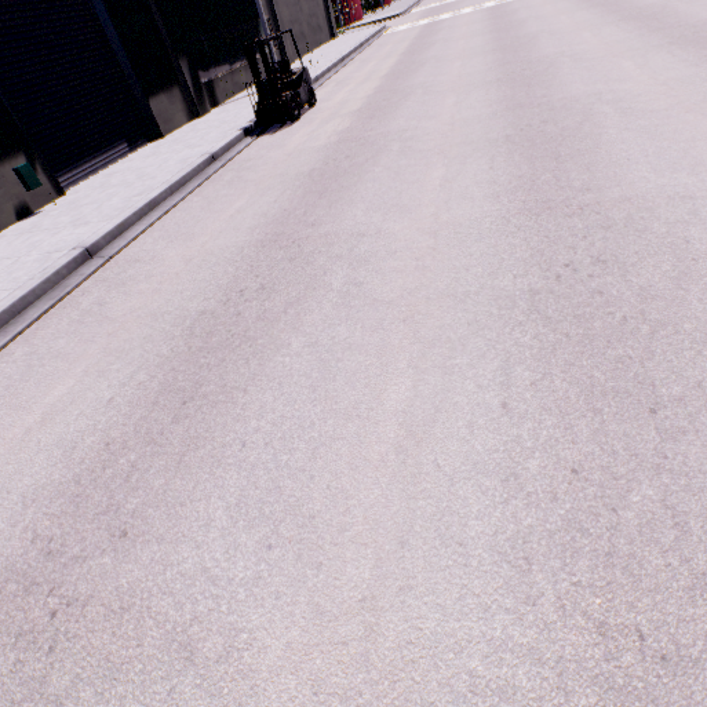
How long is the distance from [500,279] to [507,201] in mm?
1891

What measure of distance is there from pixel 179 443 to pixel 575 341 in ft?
11.2

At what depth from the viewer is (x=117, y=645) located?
2573 mm

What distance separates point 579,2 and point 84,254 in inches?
912

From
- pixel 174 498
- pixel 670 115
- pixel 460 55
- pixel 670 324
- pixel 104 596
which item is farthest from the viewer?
pixel 460 55

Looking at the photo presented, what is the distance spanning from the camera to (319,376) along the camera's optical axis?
13.1 ft

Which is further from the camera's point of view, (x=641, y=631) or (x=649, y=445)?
(x=649, y=445)

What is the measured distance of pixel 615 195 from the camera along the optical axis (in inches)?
212

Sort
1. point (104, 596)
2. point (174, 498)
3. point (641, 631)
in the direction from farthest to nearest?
point (174, 498) > point (104, 596) > point (641, 631)

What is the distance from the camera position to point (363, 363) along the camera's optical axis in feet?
13.2

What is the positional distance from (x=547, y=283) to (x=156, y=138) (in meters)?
15.4

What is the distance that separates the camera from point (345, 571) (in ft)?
8.64

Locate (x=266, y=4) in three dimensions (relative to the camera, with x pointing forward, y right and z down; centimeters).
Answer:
(2258, -462, -1841)

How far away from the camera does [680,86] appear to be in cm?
788

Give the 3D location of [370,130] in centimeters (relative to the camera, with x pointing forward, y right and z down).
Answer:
(1041, 37, -535)

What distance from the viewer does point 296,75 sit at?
13336 mm

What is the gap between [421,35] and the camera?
77.6 feet

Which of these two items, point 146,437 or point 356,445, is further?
point 146,437

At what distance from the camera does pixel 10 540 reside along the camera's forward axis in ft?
10.9

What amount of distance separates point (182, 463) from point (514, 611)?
8.41 ft

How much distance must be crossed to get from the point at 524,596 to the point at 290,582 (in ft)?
4.27

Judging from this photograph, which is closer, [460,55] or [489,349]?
[489,349]

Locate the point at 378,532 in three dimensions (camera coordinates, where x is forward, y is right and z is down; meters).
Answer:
(2.77, 0.15, 1.11)
